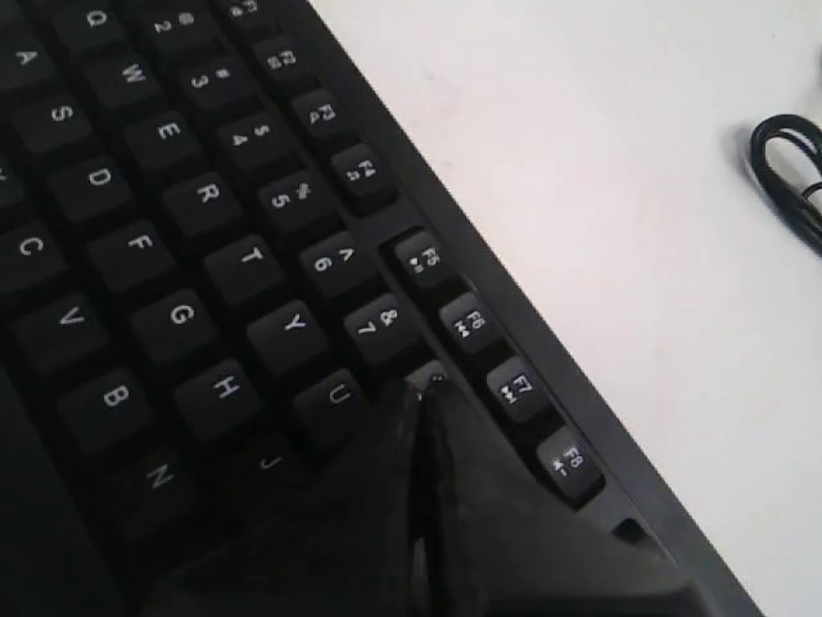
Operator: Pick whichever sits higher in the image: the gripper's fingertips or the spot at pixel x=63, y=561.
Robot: the gripper's fingertips
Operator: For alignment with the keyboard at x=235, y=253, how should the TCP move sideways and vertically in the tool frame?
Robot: left 0.041 m, then up 0.029 m
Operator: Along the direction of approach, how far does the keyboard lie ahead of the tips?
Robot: around 0.037 m
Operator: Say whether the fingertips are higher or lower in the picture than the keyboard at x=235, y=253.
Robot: lower
